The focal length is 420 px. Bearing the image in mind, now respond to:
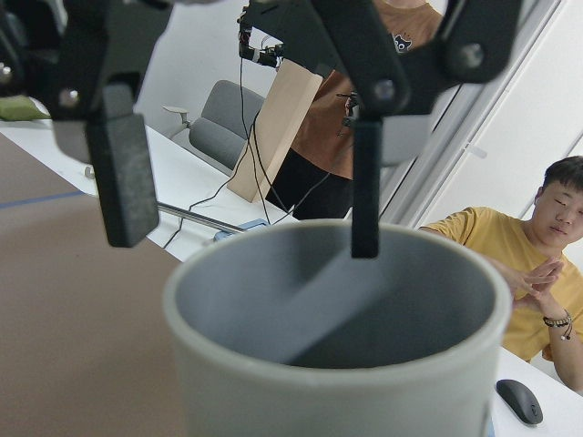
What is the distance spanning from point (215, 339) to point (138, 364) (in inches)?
12.61

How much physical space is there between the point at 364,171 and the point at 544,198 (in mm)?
1380

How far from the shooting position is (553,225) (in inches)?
48.50

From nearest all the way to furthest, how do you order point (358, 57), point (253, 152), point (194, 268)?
point (358, 57) → point (194, 268) → point (253, 152)

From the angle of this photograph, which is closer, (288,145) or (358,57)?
(358,57)

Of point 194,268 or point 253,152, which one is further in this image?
point 253,152

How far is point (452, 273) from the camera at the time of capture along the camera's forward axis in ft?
0.412

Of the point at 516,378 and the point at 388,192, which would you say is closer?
the point at 388,192

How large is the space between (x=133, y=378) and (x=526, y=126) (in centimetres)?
223.1

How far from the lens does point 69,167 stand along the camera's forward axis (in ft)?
2.959

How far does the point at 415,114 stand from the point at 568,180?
1336mm

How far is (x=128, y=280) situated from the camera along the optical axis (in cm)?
50.7

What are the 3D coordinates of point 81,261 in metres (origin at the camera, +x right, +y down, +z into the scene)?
(-0.250, 0.053, 0.498)

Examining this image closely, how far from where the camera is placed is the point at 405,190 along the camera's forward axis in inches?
17.47

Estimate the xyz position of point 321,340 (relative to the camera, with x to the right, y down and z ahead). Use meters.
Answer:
(0.010, 0.043, 0.148)

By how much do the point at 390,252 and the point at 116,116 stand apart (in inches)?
3.64

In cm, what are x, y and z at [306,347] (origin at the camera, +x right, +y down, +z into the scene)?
(0.5, 4.5, 14.6)

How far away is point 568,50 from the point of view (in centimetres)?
197.0

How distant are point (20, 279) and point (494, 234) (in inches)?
51.12

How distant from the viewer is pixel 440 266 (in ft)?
0.422

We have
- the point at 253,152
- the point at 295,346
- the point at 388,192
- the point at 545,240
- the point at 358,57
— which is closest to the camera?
the point at 358,57

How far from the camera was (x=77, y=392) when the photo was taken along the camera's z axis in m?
0.351

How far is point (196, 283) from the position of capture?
12.3 centimetres
